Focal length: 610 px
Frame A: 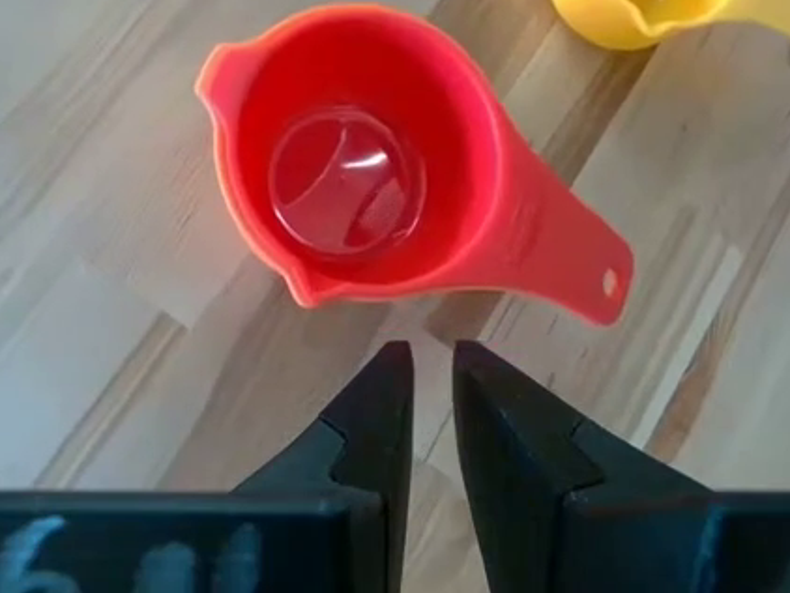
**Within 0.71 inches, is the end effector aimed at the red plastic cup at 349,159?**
no

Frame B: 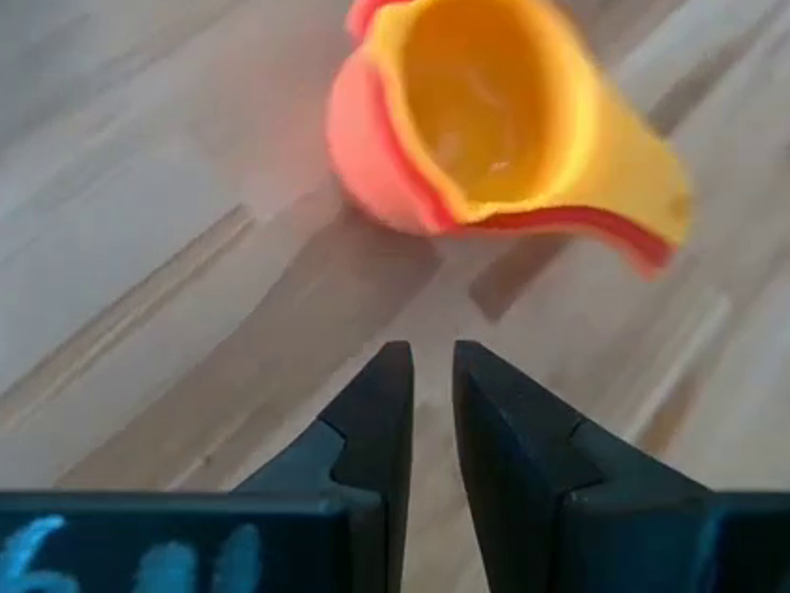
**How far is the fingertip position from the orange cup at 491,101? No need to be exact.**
Around 5 inches to the orange cup at 491,101.

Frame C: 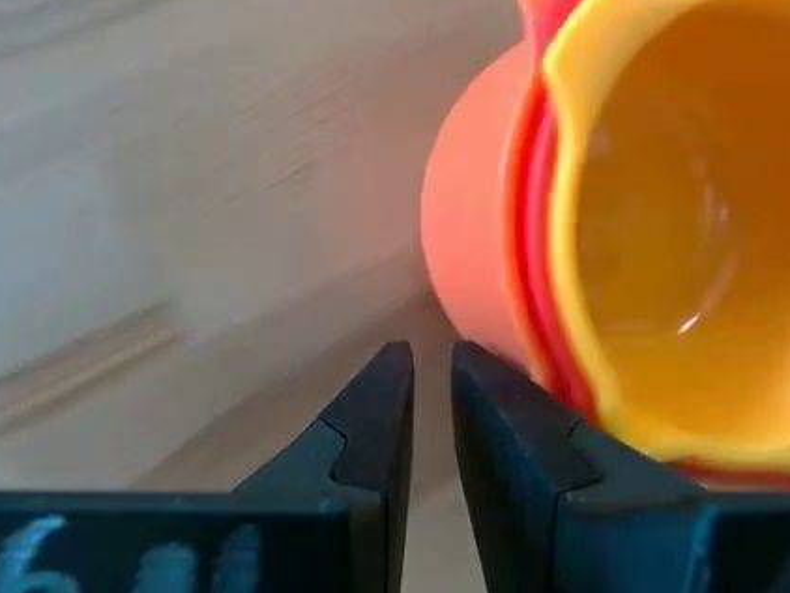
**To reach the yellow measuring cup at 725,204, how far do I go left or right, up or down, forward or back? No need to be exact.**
Head 2 inches to the right, 1 inch up and 1 inch forward.

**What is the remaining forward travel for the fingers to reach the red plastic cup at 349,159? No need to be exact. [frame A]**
Estimated 5 inches.

